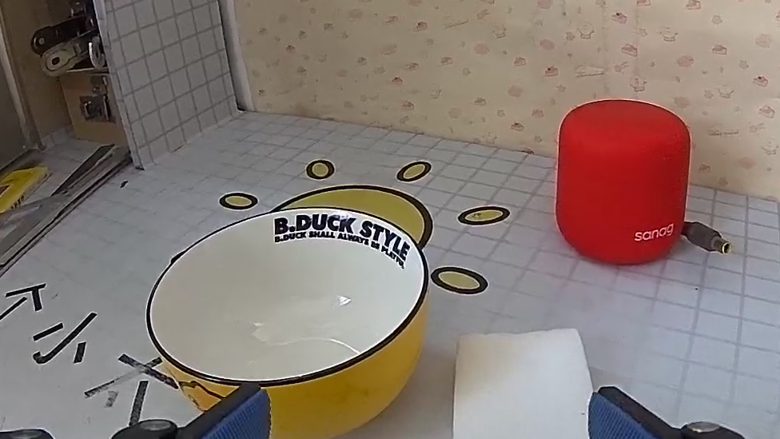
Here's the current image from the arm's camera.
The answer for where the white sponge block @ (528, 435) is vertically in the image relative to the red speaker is down.
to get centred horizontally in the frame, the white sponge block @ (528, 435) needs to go left.
